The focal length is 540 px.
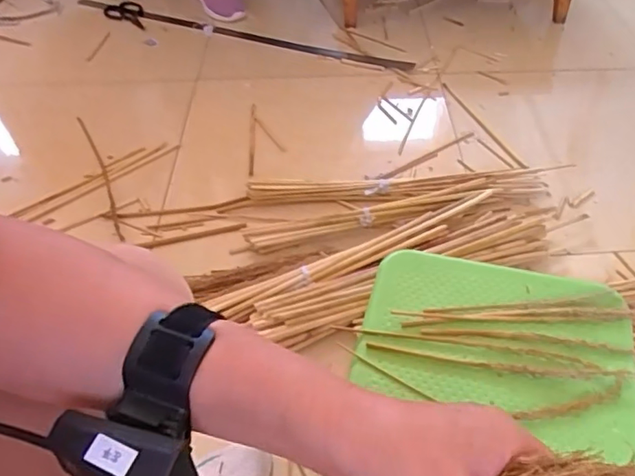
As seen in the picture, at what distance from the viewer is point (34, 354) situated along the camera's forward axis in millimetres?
296

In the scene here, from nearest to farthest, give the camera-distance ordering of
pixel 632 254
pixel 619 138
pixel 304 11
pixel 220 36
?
pixel 632 254 → pixel 619 138 → pixel 220 36 → pixel 304 11

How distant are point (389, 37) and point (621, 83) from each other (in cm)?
61.3

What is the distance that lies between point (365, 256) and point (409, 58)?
68.7 centimetres

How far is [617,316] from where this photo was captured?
45.1cm

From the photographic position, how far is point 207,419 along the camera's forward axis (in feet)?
0.927

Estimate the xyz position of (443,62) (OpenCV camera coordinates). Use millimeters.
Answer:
(326, -448, 1311)

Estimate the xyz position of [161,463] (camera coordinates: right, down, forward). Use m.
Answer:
(-0.069, 0.102, 0.263)

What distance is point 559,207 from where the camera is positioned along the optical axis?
0.982 meters

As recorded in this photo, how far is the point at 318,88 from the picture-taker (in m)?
1.293

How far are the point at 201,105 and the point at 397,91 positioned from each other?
45.9 cm

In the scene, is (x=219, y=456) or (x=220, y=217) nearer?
(x=219, y=456)

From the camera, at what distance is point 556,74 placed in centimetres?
125.4

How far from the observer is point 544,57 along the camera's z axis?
1.285 meters

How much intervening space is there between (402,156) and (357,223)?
22.5 cm

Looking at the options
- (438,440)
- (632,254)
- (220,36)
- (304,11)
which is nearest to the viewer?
(438,440)

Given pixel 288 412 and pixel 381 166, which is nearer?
pixel 288 412

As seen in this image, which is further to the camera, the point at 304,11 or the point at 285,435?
the point at 304,11

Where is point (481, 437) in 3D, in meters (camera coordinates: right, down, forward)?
(0.078, 0.093, 0.249)

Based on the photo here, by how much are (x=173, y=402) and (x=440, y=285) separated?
0.285 metres

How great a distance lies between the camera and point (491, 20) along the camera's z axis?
1.444 m

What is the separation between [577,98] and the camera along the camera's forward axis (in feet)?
3.859

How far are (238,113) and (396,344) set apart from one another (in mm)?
907
